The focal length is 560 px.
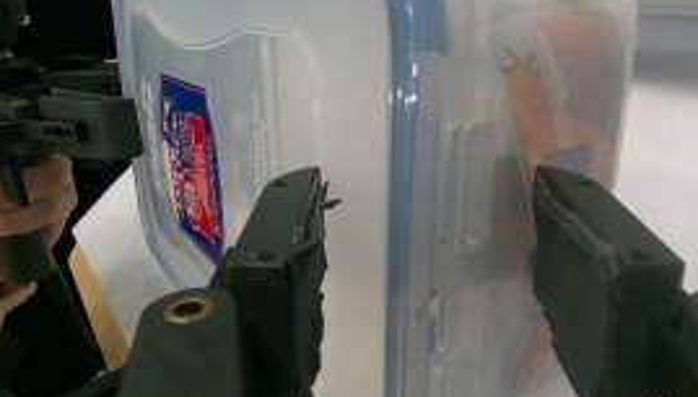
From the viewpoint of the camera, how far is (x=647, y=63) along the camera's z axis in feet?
0.797

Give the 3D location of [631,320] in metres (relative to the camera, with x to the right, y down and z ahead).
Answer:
(0.037, 0.016, 0.071)

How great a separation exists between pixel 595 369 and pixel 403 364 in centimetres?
3.1

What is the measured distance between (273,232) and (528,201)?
4.6 cm

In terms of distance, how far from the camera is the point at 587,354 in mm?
78

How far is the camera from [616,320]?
0.233 feet

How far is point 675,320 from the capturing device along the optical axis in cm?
7.0

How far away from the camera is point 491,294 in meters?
0.098

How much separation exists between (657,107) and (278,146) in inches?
6.64

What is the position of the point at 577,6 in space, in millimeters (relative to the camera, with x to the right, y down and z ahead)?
(44, -37, 104)

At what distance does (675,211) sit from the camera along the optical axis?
0.199 m

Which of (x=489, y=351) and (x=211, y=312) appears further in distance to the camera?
(x=489, y=351)

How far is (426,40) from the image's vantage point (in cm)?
8.1

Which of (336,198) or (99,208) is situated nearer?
(336,198)

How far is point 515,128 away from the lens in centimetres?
9.5

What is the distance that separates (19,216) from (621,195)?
10.80 inches

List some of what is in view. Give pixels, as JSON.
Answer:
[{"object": "clear box", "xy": [377, 169]}]

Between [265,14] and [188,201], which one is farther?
[188,201]
